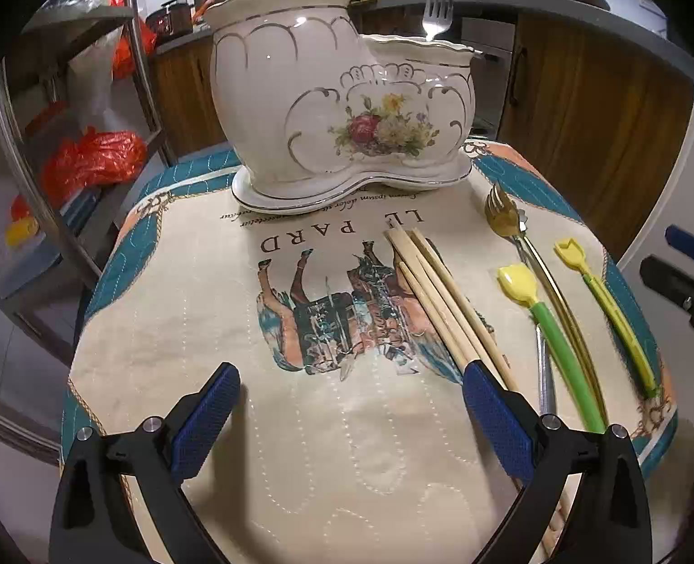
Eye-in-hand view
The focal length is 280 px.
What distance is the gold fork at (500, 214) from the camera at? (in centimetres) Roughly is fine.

Approximately 17 centimetres

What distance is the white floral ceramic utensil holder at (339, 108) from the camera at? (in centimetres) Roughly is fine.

Approximately 13 centimetres

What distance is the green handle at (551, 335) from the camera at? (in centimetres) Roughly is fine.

Approximately 12 centimetres

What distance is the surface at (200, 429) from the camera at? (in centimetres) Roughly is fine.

Approximately 7 centimetres

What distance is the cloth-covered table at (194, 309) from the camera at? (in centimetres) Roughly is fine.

Approximately 14 centimetres

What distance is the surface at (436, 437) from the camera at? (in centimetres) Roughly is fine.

Approximately 10 centimetres

